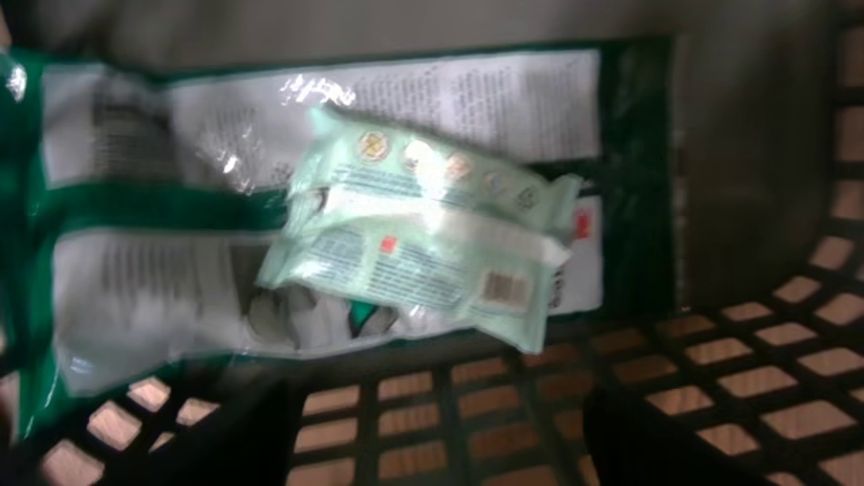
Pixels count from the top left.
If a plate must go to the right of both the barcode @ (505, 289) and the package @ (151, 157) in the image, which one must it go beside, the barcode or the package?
the barcode

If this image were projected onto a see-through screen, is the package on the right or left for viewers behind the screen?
right

